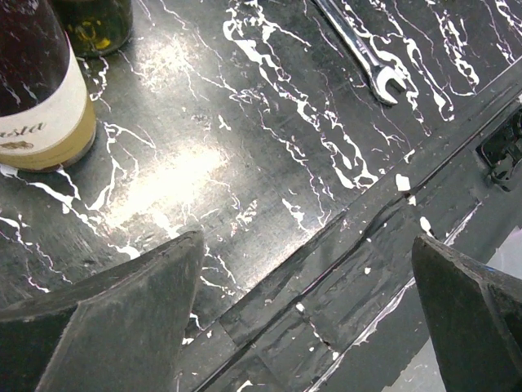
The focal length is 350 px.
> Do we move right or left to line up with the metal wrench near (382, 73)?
Right, that's it.
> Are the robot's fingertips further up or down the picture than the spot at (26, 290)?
In the picture, the robot's fingertips appear further up.
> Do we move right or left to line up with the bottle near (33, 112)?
Left, that's it.
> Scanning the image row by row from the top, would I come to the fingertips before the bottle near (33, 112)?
No.
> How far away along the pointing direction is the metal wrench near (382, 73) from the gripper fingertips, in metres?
0.28 m more.
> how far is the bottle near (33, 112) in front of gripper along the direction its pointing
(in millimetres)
Close to 66 mm.
